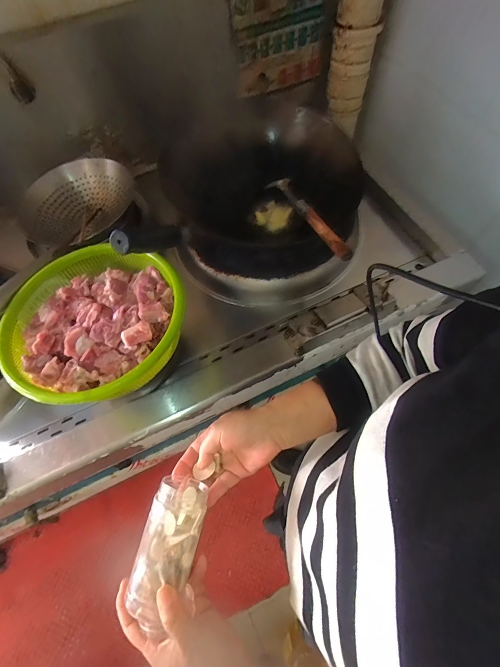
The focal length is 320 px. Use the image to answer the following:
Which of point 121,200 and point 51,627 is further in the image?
point 51,627

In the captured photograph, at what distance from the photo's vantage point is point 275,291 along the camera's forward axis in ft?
2.413

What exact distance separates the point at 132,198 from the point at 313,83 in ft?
1.973

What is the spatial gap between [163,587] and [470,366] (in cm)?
32.1

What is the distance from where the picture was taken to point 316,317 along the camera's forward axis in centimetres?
63.8

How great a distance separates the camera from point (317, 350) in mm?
642

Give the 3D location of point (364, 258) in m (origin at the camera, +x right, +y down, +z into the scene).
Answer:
(0.309, -0.202, 0.867)

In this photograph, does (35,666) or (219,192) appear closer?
(219,192)

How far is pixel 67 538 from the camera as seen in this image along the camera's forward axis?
1.255m

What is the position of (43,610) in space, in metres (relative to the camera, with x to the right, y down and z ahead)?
(-0.770, 1.031, 1.196)

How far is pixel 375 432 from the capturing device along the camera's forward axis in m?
0.231

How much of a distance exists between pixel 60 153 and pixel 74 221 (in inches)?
7.64

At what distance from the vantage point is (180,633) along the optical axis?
288 mm

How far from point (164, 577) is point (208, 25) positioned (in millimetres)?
1022

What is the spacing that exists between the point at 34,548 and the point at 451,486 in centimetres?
160.7

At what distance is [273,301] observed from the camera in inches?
29.67

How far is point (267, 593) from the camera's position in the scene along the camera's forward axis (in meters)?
1.181

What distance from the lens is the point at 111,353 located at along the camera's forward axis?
0.509 metres

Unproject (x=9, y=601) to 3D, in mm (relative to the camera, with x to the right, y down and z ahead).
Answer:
(-898, 1001, 1200)

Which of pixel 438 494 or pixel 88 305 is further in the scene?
pixel 88 305

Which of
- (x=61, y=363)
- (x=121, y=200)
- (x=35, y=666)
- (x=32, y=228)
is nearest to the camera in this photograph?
(x=61, y=363)

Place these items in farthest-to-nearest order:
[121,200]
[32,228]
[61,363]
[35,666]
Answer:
1. [35,666]
2. [121,200]
3. [32,228]
4. [61,363]

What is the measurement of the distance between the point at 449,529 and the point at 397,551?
0.109ft
